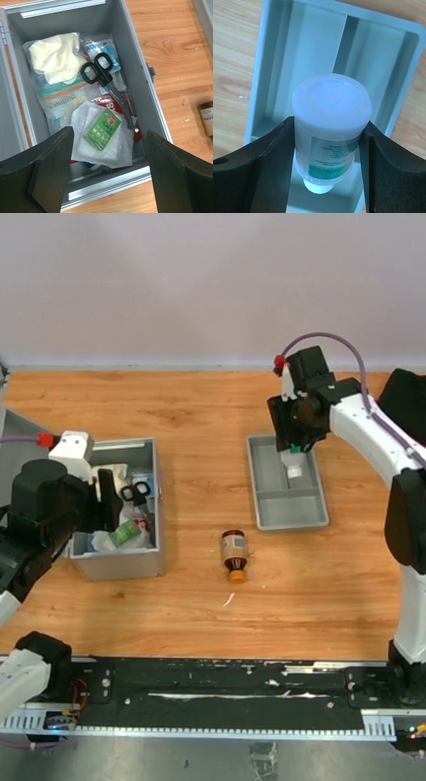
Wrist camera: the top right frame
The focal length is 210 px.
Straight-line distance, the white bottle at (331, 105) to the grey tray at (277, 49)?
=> About 5.3 inches
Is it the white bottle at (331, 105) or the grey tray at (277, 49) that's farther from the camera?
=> The grey tray
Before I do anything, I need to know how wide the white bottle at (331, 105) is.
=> About 1.5 inches
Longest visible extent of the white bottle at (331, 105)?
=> About 2.8 inches
